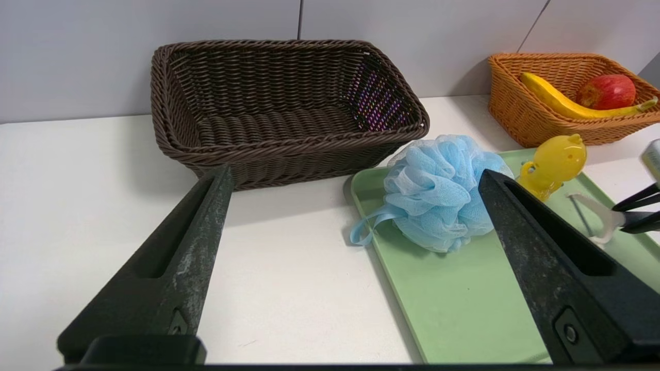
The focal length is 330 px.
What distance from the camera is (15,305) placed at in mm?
287

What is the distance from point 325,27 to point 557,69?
477mm

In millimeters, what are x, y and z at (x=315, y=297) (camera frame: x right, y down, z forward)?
(-14, 109, 331)

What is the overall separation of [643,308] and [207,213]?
0.105 metres

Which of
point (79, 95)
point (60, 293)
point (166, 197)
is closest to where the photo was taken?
point (60, 293)

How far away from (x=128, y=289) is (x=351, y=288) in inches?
11.52

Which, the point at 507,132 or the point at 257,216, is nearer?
the point at 257,216

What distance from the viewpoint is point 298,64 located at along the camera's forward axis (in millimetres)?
459

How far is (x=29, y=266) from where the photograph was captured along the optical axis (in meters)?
0.310

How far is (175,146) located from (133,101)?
205mm

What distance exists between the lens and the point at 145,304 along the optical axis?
0.222 feet

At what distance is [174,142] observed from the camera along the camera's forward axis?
303mm

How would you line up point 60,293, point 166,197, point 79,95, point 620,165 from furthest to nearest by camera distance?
1. point 620,165
2. point 79,95
3. point 166,197
4. point 60,293

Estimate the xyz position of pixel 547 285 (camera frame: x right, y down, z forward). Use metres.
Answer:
(0.057, 0.026, 0.086)

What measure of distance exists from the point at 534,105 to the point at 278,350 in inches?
18.59

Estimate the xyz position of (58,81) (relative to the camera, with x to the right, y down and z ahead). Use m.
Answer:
(-0.328, -0.128, 0.397)

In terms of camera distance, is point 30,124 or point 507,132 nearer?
point 30,124

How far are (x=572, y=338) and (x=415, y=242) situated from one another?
292mm

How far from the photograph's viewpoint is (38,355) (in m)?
0.267

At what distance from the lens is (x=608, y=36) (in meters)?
0.631

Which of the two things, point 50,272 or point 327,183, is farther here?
point 327,183

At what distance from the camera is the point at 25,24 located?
346 millimetres

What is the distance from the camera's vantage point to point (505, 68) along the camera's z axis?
537mm
